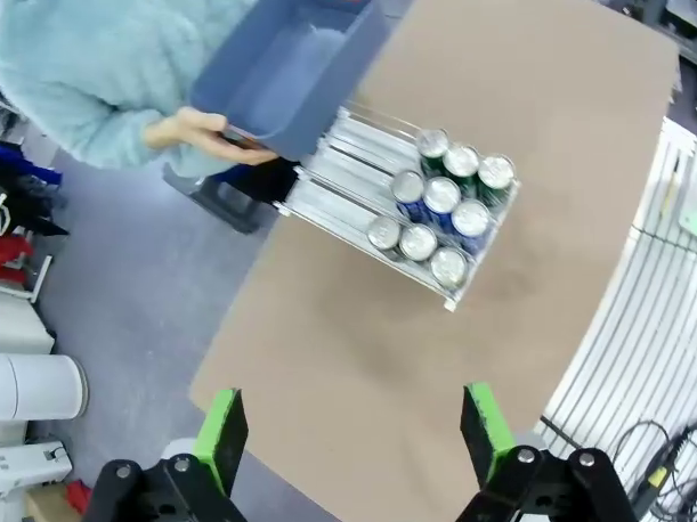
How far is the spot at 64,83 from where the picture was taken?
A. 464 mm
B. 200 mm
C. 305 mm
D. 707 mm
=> A. 464 mm
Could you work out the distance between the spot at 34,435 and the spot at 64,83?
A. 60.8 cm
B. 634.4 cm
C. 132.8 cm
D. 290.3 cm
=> D. 290.3 cm
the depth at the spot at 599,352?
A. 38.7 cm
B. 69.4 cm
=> B. 69.4 cm
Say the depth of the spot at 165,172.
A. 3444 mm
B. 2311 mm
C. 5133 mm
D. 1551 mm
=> D. 1551 mm
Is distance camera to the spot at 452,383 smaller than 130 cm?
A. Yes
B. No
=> A. Yes
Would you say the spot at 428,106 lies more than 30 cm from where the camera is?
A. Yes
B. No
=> A. Yes
